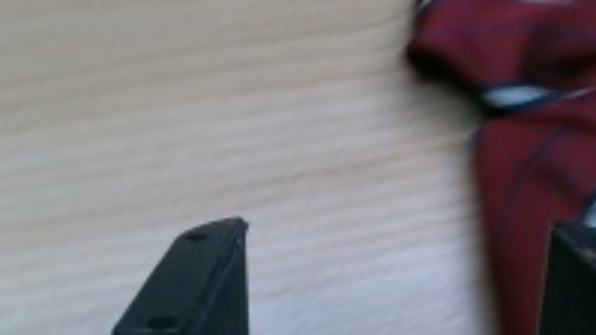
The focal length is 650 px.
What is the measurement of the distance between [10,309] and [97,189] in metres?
0.034

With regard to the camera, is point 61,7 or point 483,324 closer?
point 483,324

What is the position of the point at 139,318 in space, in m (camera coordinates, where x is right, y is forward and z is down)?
(-0.018, 0.072, 0.017)

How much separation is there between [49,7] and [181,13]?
38 mm

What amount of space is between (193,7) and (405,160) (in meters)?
0.080

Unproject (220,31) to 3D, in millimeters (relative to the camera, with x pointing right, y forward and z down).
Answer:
(-22, 191, -38)

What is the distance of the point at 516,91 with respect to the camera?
0.156 m

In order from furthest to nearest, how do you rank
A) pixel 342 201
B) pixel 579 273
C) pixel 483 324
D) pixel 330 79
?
pixel 330 79
pixel 342 201
pixel 483 324
pixel 579 273

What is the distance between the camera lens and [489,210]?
144 mm

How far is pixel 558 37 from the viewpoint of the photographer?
164mm

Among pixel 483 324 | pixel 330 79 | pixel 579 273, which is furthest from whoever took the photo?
pixel 330 79

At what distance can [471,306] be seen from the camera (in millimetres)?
137

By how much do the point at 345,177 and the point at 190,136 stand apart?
1.62 inches

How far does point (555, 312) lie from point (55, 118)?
0.434ft

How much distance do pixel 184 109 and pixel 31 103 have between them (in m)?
0.040

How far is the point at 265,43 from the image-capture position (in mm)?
187

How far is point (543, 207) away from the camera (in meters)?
0.136

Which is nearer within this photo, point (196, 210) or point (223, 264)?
point (223, 264)

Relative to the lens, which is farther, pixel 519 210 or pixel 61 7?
pixel 61 7

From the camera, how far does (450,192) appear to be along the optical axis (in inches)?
6.12

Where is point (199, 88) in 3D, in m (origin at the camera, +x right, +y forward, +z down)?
(-0.026, 0.177, -0.021)

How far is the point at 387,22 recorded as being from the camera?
0.193 meters

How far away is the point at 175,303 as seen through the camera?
2.98 inches
